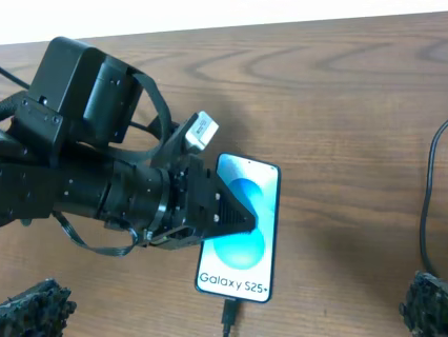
Please estimate the fingertips' distance from the phone seen at column 236, row 263. [m] A rough figure will do. Answer in JSON.
Answer:
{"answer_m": 0.25}
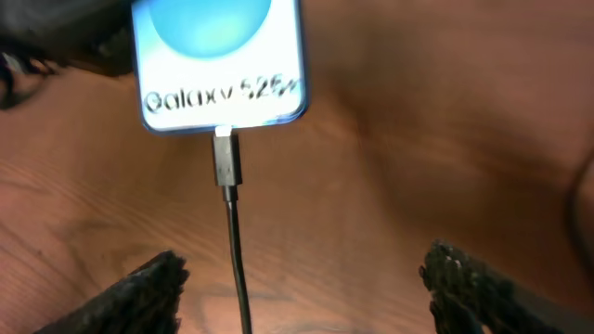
Please estimate the fingertips' distance from the phone seen at column 219, row 58. [m] A rough figure will do. Answer in JSON.
Answer:
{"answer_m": 0.09}
